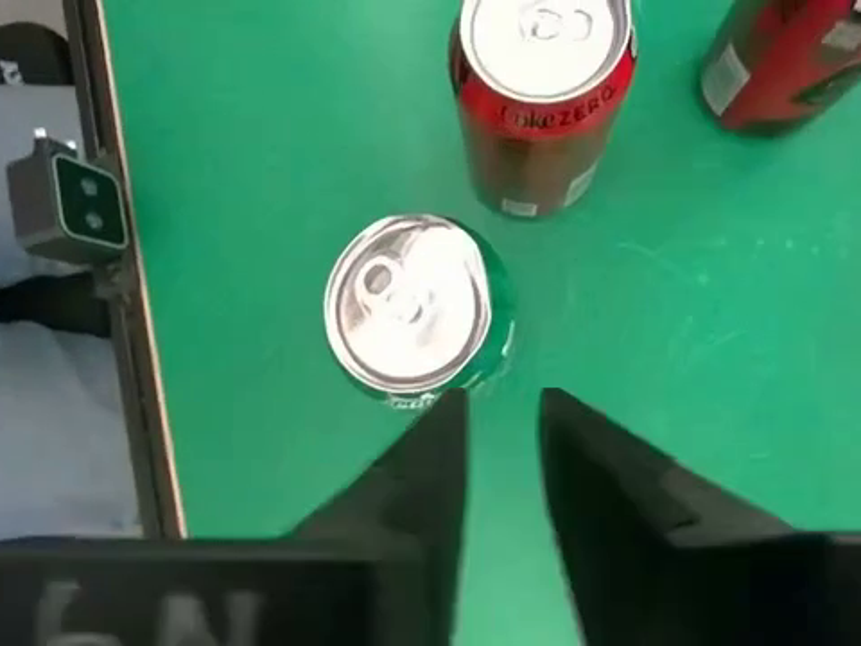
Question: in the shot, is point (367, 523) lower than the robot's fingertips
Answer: yes

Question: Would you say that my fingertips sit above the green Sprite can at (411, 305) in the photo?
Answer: no

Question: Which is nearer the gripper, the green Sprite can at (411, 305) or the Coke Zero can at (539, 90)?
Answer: the green Sprite can

